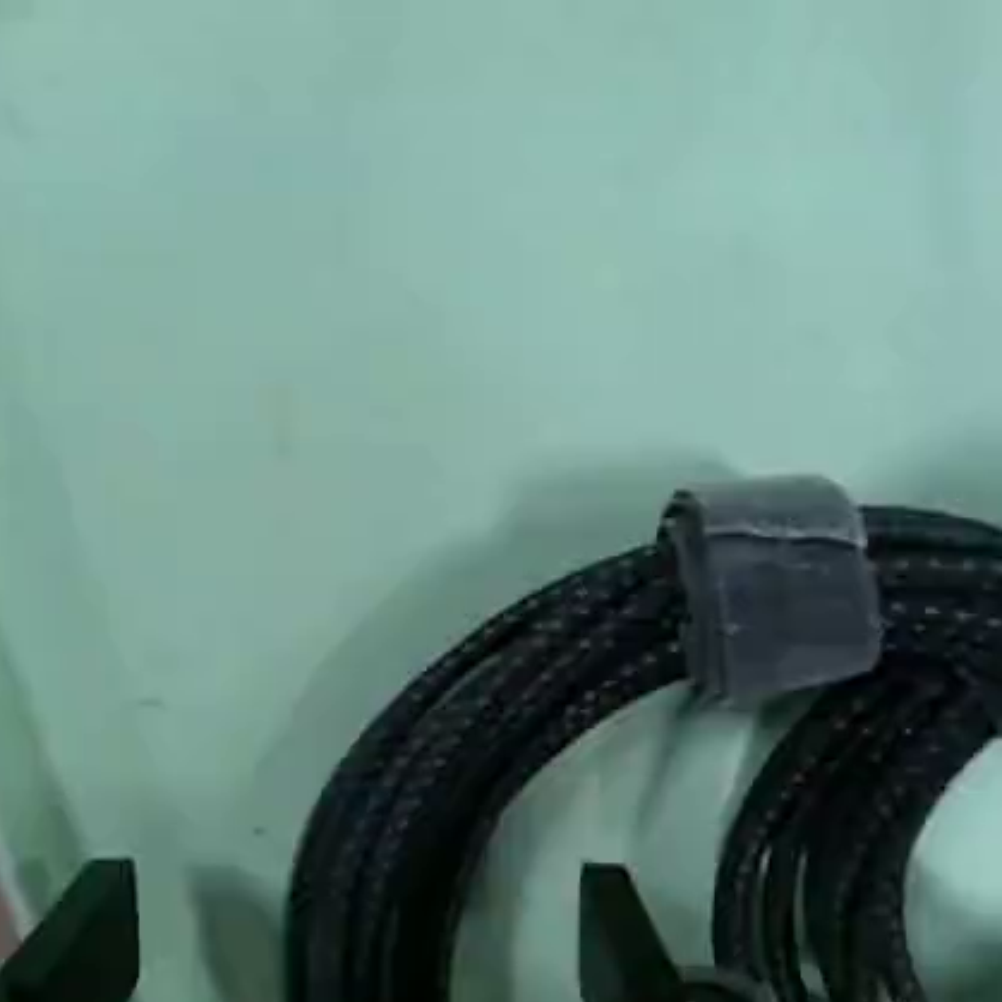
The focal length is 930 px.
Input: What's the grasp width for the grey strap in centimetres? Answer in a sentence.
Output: The grey strap measures 2.4 cm across.
